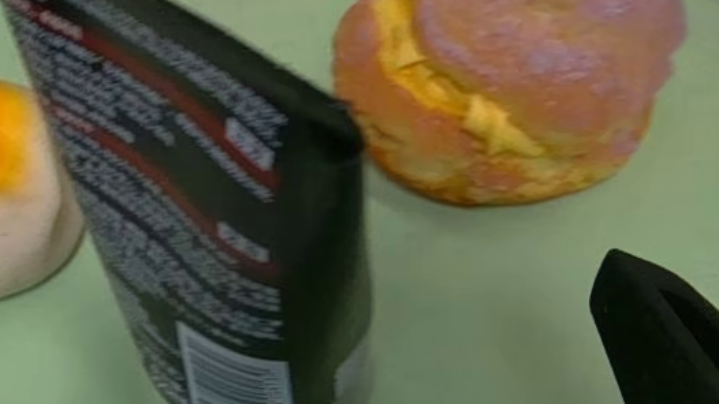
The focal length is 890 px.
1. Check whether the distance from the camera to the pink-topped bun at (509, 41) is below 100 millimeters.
no
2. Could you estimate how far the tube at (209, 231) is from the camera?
around 122 millimeters
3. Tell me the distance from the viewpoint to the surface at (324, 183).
around 103 millimeters
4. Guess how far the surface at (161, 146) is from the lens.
around 123 millimeters
